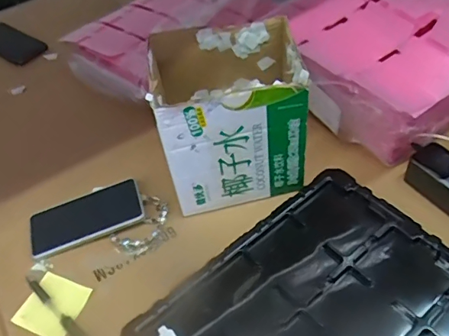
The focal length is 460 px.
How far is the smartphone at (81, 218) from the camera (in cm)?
67.2
